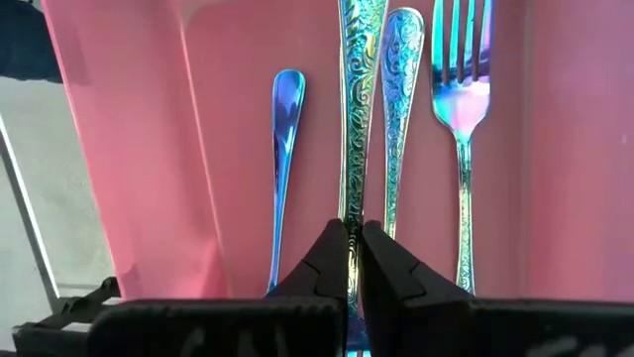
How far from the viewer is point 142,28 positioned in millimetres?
157

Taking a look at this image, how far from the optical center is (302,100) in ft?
0.538

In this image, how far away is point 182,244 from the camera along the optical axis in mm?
180

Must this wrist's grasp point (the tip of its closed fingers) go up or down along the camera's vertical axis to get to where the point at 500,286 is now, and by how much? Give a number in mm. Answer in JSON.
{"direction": "down", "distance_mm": 35}

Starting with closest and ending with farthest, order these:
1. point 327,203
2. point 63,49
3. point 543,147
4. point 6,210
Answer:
point 63,49 → point 543,147 → point 327,203 → point 6,210

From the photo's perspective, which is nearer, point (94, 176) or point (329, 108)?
point (94, 176)

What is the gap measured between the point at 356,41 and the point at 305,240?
4.71 inches

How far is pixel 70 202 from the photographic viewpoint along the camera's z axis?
4.254 feet

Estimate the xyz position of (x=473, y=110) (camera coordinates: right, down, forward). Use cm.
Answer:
(7.0, -3.2, 14.5)

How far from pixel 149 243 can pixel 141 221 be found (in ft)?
0.039

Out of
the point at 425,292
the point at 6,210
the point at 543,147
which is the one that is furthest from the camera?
the point at 6,210

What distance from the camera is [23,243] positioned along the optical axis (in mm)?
1388

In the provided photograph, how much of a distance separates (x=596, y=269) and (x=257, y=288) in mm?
177

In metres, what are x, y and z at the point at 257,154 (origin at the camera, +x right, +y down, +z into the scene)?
(-0.035, -0.014, 0.180)

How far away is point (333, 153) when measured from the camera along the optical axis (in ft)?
0.552

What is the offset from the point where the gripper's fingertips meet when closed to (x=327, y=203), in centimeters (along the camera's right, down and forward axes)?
(-0.6, -0.5, 6.6)

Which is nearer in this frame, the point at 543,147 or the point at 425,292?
the point at 425,292

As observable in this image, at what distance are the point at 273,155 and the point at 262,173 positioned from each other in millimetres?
15

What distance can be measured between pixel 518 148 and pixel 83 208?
155.8 cm

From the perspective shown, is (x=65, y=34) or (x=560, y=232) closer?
(x=65, y=34)

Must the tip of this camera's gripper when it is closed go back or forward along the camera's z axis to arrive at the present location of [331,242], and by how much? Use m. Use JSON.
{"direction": "back", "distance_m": 0.024}

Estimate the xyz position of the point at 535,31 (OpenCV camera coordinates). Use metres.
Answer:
(0.091, -0.063, 0.133)

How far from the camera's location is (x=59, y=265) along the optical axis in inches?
54.71

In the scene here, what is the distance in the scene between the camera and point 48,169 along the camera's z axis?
1.284 meters

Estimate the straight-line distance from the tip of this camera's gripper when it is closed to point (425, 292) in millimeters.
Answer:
50

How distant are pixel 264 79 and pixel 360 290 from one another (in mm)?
122

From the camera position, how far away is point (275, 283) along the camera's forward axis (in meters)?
0.191
